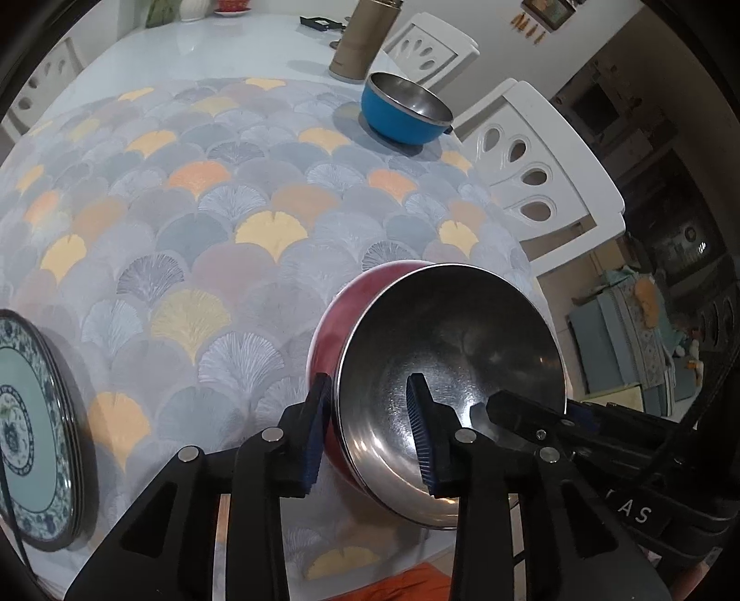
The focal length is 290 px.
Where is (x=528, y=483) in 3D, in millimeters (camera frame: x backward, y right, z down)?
(-61, 47, 50)

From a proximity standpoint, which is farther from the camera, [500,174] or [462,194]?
[500,174]

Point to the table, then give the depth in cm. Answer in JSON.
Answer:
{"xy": [185, 194], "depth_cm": 18.9}

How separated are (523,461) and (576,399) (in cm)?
186.0

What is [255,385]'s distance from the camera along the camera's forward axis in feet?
0.540

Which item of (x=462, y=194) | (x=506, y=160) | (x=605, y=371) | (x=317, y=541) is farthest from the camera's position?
(x=605, y=371)

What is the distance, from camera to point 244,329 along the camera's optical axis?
0.175 metres

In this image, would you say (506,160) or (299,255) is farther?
(506,160)

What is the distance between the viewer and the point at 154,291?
156 mm

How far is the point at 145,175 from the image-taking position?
0.583 feet

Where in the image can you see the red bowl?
(370, 324)

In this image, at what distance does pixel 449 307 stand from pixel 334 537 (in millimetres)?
172

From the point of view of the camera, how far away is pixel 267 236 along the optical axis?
0.205 metres

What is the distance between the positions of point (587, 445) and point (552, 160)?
17.76 inches

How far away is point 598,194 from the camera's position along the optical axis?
28.6 cm

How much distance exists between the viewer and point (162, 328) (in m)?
0.151

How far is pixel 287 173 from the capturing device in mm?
236

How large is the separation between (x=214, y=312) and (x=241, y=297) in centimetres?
2.1

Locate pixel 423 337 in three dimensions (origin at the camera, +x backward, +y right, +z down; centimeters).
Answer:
(-16.1, 3.3, 1.6)
